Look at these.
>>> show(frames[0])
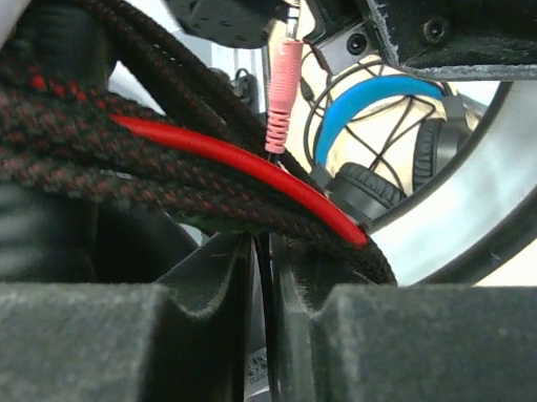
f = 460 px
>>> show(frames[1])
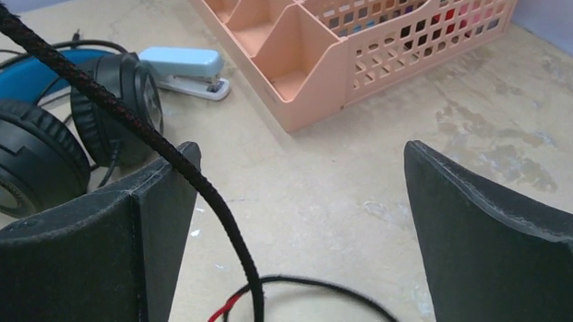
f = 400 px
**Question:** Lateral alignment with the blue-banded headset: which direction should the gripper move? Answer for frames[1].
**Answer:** left

